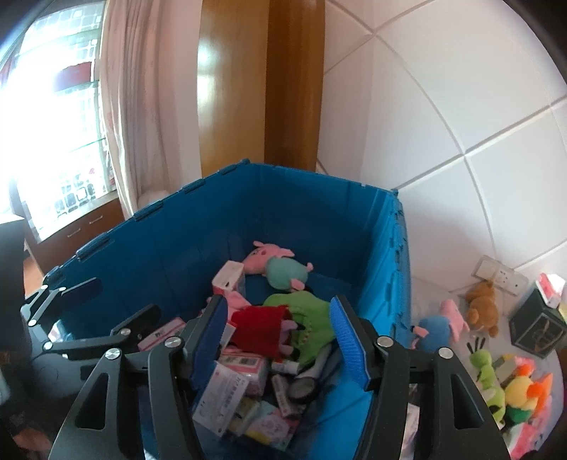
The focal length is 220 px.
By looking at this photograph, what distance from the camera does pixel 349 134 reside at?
0.56 metres

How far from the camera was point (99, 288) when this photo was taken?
0.17 meters

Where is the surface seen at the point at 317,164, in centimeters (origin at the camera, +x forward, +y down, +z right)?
(66.8, -24.7, 12.2)

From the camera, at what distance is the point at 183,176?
1127 millimetres

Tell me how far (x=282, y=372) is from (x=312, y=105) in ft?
2.01

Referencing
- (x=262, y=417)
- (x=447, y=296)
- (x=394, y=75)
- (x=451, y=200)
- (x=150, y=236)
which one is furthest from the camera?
(x=447, y=296)

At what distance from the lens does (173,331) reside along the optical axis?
354 mm

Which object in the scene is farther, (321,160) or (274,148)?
(321,160)

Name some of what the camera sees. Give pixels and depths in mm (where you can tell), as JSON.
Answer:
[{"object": "black box", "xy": [539, 329]}, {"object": "green-and-yellow toy", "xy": [496, 382]}, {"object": "blue-bodied pig", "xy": [438, 327], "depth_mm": 377}, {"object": "brown bear", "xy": [482, 308]}, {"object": "dark tape roll", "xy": [301, 387], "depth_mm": 328}]

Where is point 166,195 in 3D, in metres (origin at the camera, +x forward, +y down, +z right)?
(1.055, -0.249, -0.617)

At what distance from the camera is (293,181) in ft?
1.77

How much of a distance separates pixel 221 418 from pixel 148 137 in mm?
1312

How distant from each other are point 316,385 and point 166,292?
33.5cm

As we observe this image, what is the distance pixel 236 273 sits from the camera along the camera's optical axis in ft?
1.54

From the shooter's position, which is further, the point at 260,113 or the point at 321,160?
the point at 321,160

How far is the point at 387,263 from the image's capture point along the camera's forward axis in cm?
25.9

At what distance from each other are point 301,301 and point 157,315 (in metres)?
0.38

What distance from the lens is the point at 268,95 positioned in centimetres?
48.7
